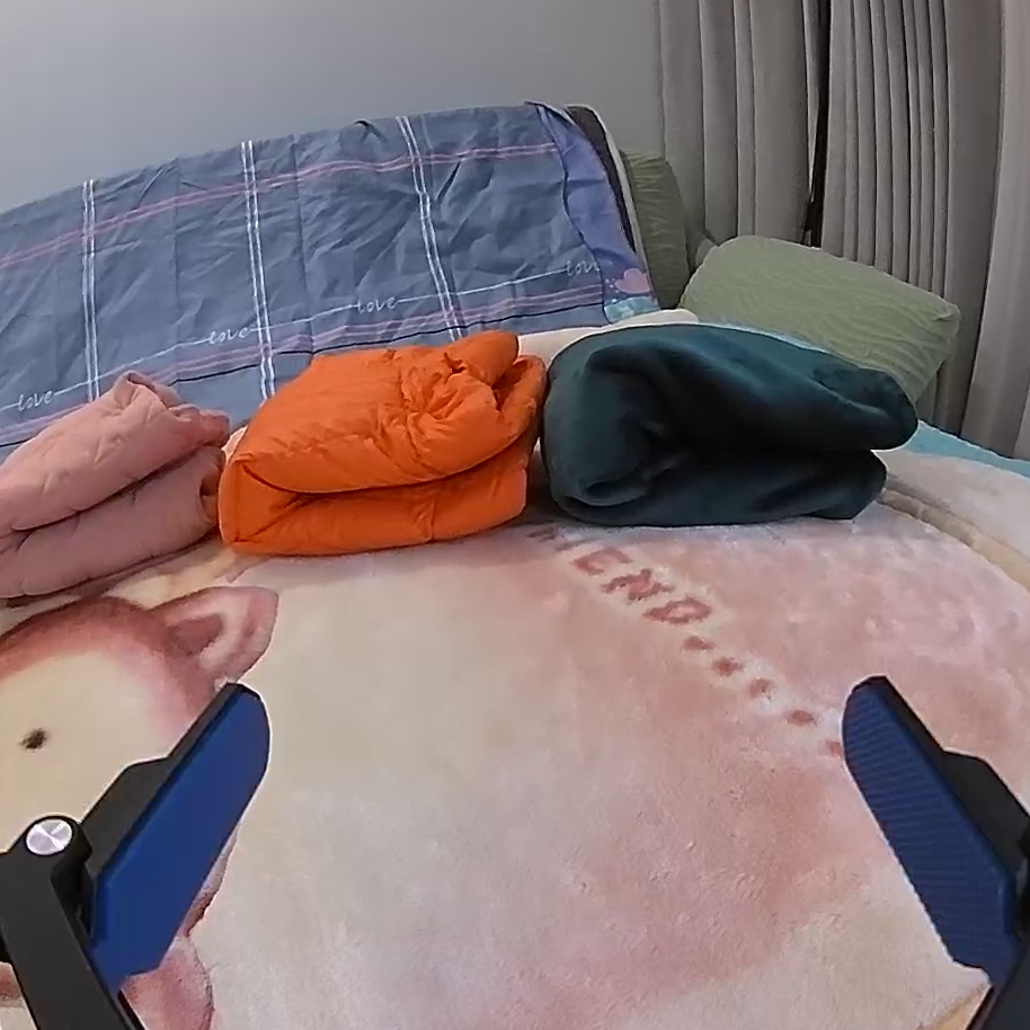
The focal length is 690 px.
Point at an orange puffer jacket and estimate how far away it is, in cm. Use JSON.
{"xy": [410, 444], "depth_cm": 41.7}
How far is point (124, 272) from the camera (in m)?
0.961
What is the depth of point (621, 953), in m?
0.202
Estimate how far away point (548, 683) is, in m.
0.320
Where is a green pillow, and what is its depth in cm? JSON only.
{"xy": [829, 302], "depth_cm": 93.9}
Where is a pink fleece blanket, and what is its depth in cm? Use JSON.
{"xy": [116, 485], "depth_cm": 42.4}
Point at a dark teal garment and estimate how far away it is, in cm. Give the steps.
Pixel: (667, 424)
Endpoints: (729, 328), (729, 523)
Size in the image = 523 - 328 = 195 px
True size ≈ 12.6 cm
Depth = focal length * true size / size in the image = 690 * 12.6 / 195 = 44.6 cm
